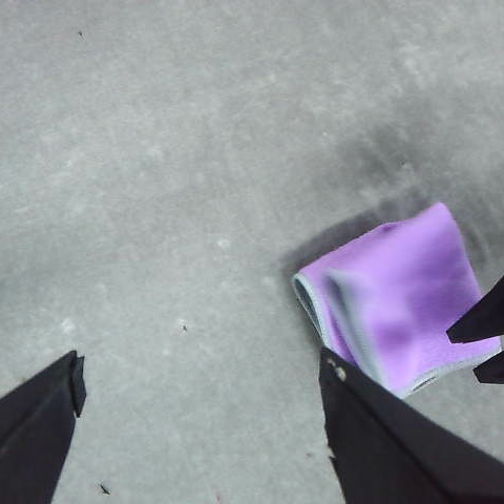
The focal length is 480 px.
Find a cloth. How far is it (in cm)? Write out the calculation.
Location: (381, 298)
Endpoints: (365, 234), (429, 380)
Span in pixels = sqrt((429 - 365)^2 + (380 - 234)^2) = 159 px
Physical span: about 11.6 cm
Depth = focal length * physical span / span in pixels = 480 * 11.6 / 159 = 35.0 cm
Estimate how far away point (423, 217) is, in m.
0.368
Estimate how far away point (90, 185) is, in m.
0.355
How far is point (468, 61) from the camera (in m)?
0.448
